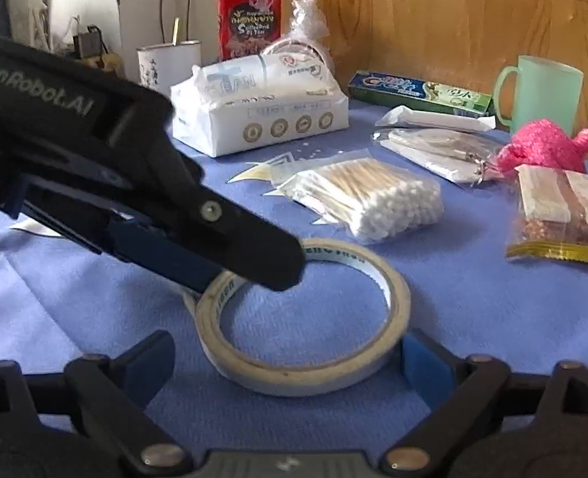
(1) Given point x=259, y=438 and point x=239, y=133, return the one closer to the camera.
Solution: Point x=259, y=438.
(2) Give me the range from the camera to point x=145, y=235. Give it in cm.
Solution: Around 17.4 centimeters.
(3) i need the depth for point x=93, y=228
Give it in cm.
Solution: Around 16.4 centimeters.
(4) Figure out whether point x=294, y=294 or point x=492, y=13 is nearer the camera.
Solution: Point x=294, y=294.
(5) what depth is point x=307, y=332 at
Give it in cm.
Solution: Around 16.0 centimeters.
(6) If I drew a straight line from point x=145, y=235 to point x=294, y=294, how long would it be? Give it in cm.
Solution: Around 7.0 centimeters.
